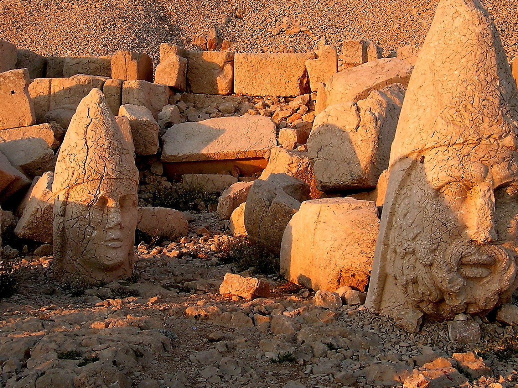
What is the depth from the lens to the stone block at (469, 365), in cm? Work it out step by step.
Edges: (452, 355), (491, 375)
True span across the line of sight ~ 30.1 cm
Span in the image = sqrt((491 - 452)**2 + (375 - 355)**2) = 44 px
Focal length ~ 860 px
Distance = focal length * true span / span in the image = 860 * 30.1 / 44 = 588.3 cm
